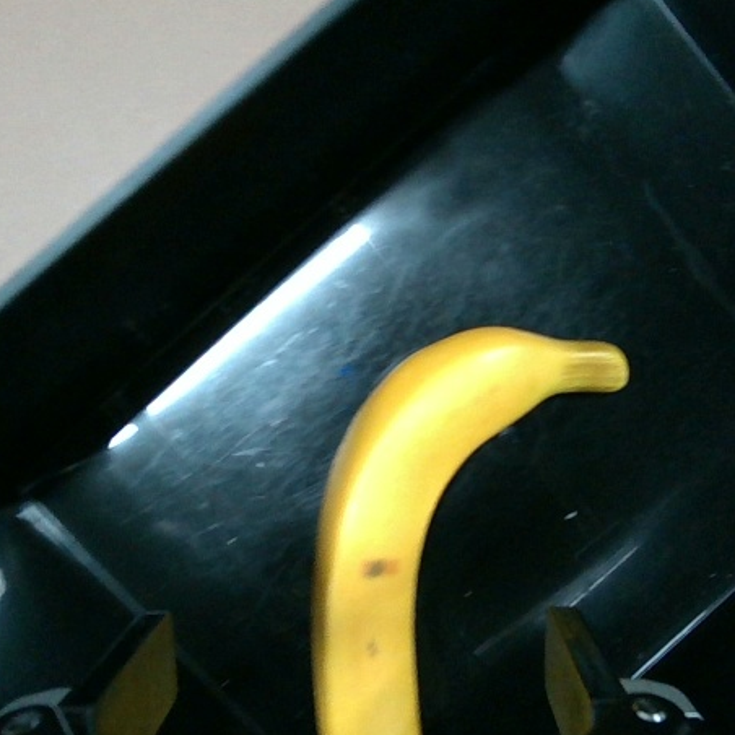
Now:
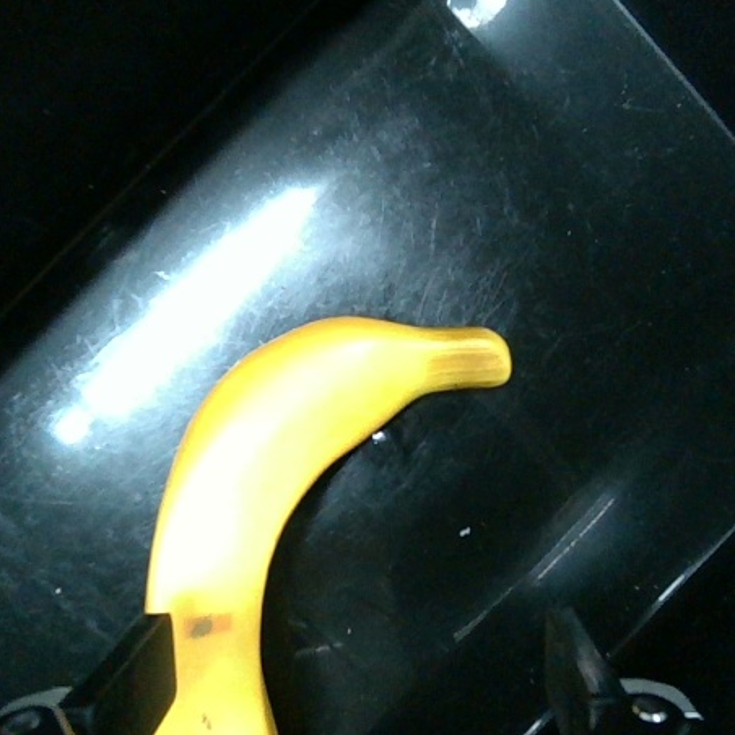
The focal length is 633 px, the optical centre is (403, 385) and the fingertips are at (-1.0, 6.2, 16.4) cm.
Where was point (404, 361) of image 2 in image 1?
[545, 365]
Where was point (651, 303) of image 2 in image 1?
out of view
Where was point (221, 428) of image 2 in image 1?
[401, 408]
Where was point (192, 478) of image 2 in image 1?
[375, 446]
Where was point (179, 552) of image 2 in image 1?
[362, 505]
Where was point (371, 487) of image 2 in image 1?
[497, 471]
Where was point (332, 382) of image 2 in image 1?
[490, 378]
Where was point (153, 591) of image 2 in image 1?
[338, 536]
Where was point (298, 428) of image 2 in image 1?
[462, 412]
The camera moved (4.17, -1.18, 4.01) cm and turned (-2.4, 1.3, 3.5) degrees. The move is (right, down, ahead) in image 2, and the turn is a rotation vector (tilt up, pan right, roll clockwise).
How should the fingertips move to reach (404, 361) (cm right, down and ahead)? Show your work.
Same point in image 1: (545, 365)
Lens distortion: small
With the camera's turn undone = (545, 365) rotated by (2.4, -1.3, -3.5) degrees = (528, 330)
Shift in x = 528 - 404 = 124 px
Pixels from centre = 528 - 403 = 125 px
Depth = (focal length * move right - pixels from centre * move ahead) / shift = (633 * 4.17 - 125 * 4.01) / 124 = (2639.61 - 501.25) / 124 = 2138.36 / 124 = 17.2 cm
Right of the camera = (x - centre x) * depth / focal length = (404 - 403) * 17.2 / 633 = 0.0 cm
Down from the camera = (y - centre y) * depth / focal length = (361 - 385) * 17.2 / 633 = -0.7 cm
Offset = (right, down, depth) - fingertips = (0.0, -0.7, 17.2) - (-1.0, 6.2, 16.4) = (1.0, -6.9, 0.8) cm
Between the fingers? no
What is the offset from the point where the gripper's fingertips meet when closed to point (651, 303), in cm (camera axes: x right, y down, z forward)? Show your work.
Same point in image 1: out of view, so can't triangulate
Estimated depth ~ 20.7 cm
Right of the camera = (x - centre x) * depth / focal length = (651 - 403) * 20.7 / 633 = 8.1 cm
Down from the camera = (y - centre y) * depth / focal length = (303 - 385) * 20.7 / 633 = -2.7 cm
Offset = (right, down, depth) - fingertips = (8.1, -2.7, 20.7) - (-1.0, 6.2, 16.4) = (9.1, -8.9, 4.3) cm
Between the fingers? no
